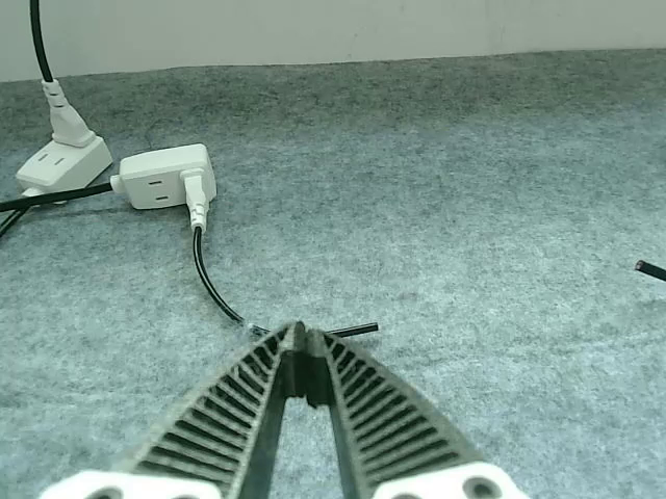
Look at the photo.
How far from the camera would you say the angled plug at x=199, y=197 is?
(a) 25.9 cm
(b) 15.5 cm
a
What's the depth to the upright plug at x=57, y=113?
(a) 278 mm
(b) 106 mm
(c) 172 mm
a
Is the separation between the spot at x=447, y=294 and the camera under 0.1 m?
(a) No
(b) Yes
a
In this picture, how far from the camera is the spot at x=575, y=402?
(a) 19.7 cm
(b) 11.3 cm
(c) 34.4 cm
a
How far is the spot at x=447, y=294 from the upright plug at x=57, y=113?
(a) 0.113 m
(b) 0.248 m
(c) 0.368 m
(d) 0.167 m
b
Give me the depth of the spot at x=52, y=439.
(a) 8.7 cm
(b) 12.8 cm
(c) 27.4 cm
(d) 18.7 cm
d
